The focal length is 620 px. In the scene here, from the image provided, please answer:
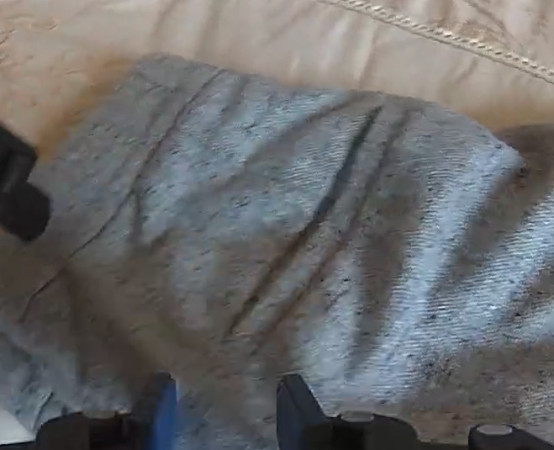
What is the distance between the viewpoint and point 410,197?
0.682 feet

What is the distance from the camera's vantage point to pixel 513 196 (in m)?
0.209

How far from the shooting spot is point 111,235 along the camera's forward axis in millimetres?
217

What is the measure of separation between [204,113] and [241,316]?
9.2cm

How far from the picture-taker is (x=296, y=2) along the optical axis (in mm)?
306

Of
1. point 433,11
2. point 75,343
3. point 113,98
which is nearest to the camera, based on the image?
point 75,343

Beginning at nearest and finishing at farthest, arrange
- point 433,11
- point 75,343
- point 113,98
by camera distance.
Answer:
point 75,343, point 113,98, point 433,11

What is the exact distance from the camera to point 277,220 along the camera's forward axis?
211 millimetres

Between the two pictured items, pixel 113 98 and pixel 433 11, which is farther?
pixel 433 11

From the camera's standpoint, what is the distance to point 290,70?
11.07 inches

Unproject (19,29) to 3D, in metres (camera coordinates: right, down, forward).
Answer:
(-0.145, -0.113, 0.324)

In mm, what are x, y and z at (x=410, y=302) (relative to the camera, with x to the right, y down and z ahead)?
(41, 23, 186)

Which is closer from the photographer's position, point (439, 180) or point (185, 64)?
point (439, 180)

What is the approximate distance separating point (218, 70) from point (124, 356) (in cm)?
13.2

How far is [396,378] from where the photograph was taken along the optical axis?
0.601 feet

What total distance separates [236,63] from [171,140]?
2.74 inches

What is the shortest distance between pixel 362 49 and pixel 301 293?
0.139 meters

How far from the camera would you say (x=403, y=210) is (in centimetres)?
20.4

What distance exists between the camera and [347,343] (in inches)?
7.35

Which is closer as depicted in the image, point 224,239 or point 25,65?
point 224,239

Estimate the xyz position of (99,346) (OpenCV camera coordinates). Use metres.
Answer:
(-0.059, 0.041, 0.201)

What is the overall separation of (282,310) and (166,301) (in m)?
0.039

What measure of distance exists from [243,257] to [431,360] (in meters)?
0.069
